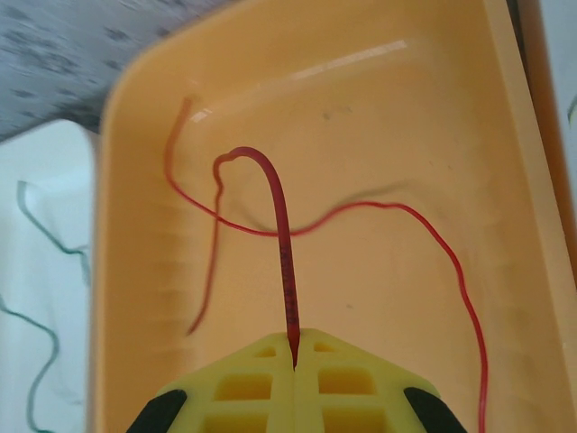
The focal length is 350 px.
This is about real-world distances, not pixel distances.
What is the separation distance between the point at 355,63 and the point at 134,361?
0.813 feet

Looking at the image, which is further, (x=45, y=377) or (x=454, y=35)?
(x=45, y=377)

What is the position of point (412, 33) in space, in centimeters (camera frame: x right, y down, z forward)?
(7.3, -10.9, 20.7)

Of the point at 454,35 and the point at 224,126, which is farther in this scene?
the point at 224,126

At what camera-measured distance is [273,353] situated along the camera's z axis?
3.15 inches

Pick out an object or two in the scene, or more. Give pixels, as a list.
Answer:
- red cable (284, 253)

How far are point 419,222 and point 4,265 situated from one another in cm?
43.6

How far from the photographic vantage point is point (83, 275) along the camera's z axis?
0.344 m

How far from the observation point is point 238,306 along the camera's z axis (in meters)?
0.256

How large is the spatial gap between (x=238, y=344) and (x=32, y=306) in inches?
10.75

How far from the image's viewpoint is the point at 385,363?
7.3cm

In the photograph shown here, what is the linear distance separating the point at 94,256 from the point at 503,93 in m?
0.244

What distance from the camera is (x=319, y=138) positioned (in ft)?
0.800

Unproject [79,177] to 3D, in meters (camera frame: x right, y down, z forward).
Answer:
(-0.211, -0.040, 0.351)

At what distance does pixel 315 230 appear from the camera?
0.237m

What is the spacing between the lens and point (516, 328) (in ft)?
0.544

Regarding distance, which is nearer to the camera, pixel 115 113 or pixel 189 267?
pixel 115 113

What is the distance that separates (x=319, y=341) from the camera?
83 mm
